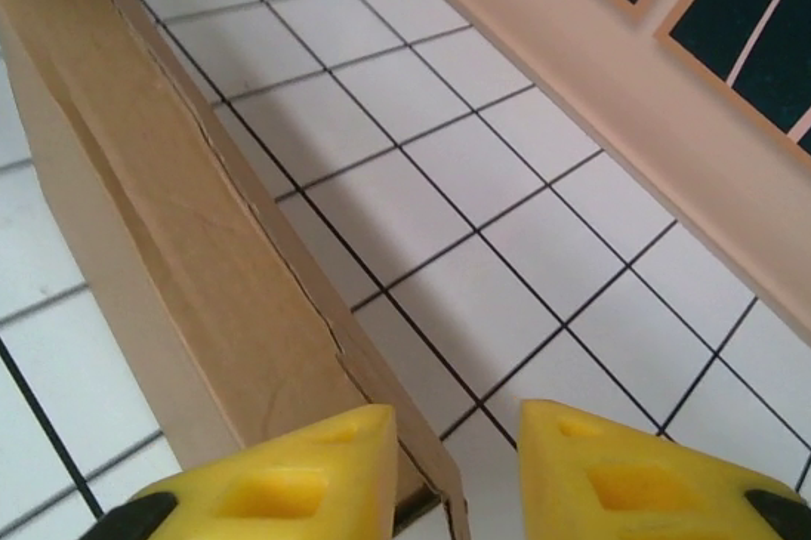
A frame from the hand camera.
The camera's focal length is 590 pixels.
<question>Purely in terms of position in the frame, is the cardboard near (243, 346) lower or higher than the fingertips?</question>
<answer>Higher.</answer>
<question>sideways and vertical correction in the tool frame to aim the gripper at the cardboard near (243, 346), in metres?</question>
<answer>Left 0.068 m; down 0.051 m.</answer>
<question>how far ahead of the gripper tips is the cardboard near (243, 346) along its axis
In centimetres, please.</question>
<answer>8.3 cm.</answer>
